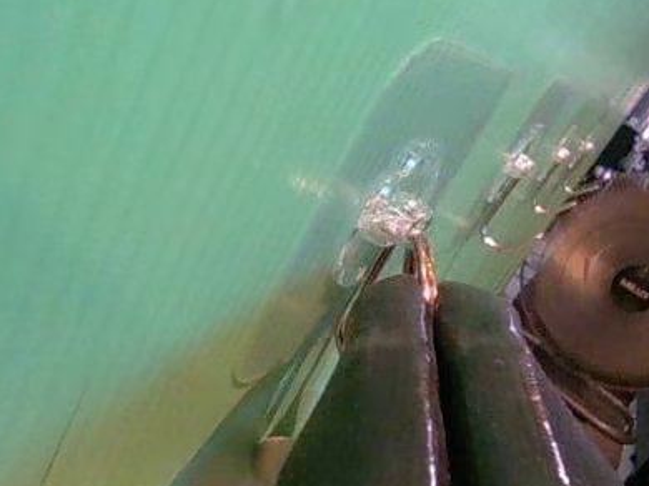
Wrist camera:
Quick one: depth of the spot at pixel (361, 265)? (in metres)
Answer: 0.113 m
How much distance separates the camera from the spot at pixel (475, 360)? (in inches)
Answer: 2.8 in
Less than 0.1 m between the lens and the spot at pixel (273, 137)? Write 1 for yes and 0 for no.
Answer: 1
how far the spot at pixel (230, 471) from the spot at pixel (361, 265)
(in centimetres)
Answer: 4.2 cm
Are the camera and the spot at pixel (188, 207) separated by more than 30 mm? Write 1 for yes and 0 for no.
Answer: 1
